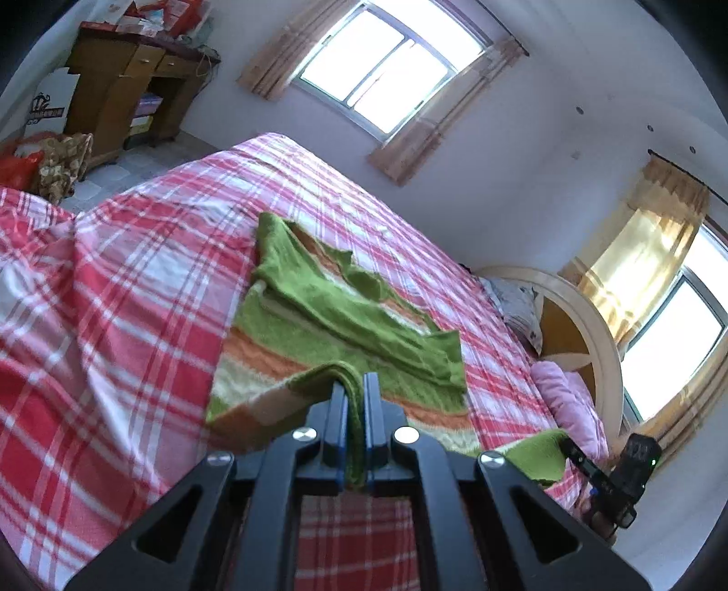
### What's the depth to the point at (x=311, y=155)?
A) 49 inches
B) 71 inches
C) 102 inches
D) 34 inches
A) 49 inches

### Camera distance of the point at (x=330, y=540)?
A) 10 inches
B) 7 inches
B) 7 inches

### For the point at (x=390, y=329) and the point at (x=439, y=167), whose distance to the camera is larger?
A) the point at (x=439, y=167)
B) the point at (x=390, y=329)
A) the point at (x=439, y=167)

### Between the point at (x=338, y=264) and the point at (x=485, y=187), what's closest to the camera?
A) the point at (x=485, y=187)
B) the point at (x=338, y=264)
B) the point at (x=338, y=264)

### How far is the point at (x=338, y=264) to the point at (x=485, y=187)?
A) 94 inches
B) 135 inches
A) 94 inches

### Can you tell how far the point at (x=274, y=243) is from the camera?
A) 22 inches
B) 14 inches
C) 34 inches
B) 14 inches

